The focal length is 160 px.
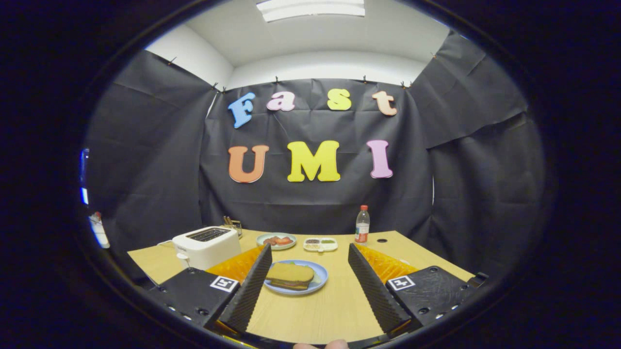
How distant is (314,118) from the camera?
1.091m

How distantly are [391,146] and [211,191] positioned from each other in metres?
1.407

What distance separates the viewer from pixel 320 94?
110.5 centimetres

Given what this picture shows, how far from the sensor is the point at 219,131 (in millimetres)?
1063

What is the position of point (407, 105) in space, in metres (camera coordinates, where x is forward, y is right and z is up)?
(1.030, 0.794, 0.710)

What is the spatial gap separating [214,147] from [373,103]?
1.344m

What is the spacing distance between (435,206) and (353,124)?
94.7 cm

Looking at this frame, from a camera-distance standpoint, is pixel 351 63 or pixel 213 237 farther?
pixel 351 63

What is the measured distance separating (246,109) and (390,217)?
1.512 m

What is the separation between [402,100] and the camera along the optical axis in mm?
1034

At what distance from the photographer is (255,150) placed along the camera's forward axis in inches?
42.47

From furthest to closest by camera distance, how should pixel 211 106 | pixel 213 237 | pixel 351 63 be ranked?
pixel 351 63 → pixel 211 106 → pixel 213 237

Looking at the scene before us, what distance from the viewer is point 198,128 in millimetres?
961

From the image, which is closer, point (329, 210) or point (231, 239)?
point (231, 239)

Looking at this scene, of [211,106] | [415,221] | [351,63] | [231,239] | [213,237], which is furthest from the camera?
[351,63]

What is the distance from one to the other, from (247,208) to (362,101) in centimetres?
129.7

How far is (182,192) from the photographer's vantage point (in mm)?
801

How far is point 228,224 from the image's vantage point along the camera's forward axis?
662 mm

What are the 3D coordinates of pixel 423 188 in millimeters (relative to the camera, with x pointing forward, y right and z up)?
(958, 806, -95)

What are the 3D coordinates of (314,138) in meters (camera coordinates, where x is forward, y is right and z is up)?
(1.078, -0.004, 0.320)

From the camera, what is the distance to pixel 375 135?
1.052 meters

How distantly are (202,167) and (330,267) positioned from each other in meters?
1.178

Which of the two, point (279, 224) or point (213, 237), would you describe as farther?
point (279, 224)
